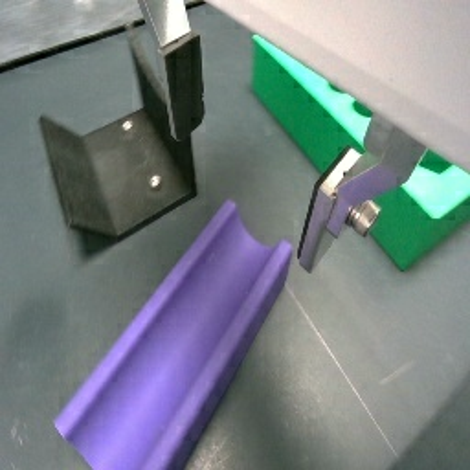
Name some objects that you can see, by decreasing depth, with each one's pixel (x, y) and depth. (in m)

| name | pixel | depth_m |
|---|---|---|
| black metal bracket | [120, 177] | 0.273 |
| green plastic block | [322, 120] | 0.257 |
| purple plastic channel block | [147, 402] | 0.168 |

